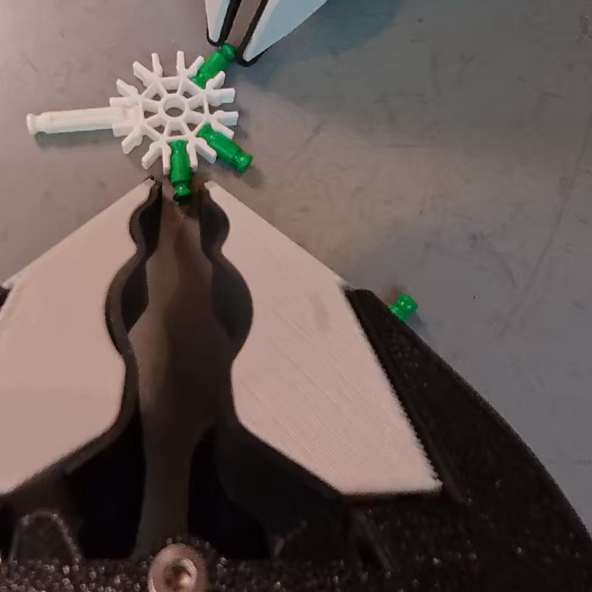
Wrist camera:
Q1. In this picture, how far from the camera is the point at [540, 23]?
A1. 18.5 cm

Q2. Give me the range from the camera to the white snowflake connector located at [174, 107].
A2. 15.0 cm

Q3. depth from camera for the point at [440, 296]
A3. 16.3 cm

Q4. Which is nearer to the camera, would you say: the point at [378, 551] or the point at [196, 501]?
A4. The point at [378, 551]

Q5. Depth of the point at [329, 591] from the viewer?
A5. 5.6 cm

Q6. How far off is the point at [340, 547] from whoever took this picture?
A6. 6.3 cm

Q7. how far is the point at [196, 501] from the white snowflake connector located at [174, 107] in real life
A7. 11.1 cm

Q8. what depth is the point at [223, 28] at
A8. 14.7 cm

